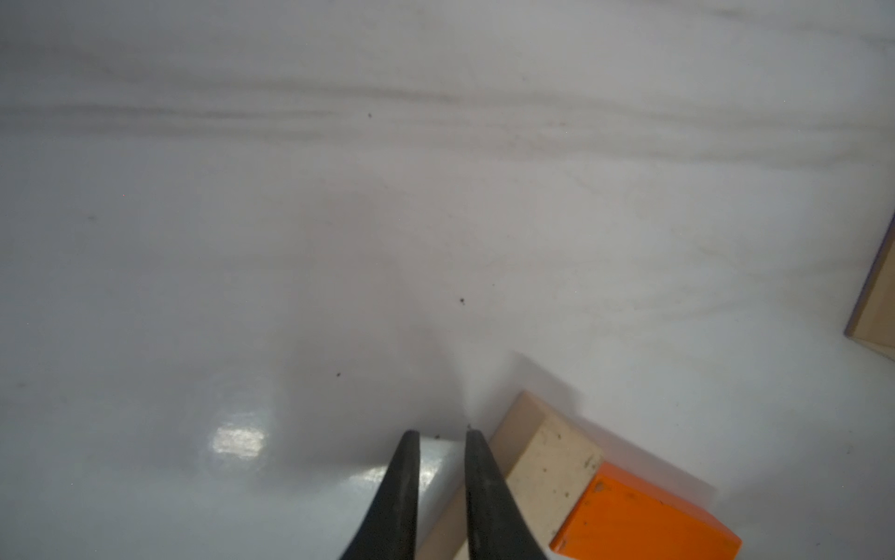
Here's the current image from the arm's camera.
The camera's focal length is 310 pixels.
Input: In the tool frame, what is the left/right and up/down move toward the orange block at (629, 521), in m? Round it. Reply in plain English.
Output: Move 0.06 m to the right and 0.03 m down.
